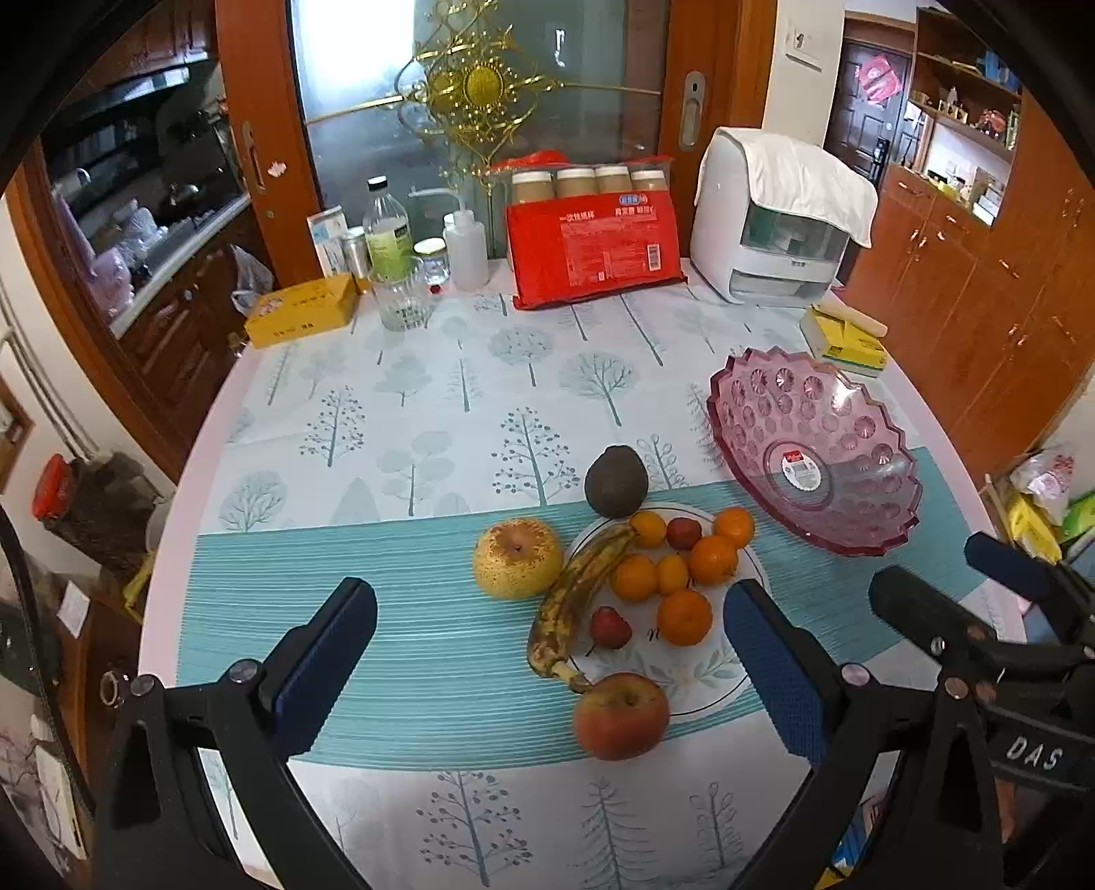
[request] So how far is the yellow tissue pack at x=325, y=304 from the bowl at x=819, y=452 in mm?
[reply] 715 mm
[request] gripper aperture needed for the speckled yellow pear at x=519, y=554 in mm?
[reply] 69 mm
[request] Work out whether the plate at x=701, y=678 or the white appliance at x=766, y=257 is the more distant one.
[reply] The white appliance
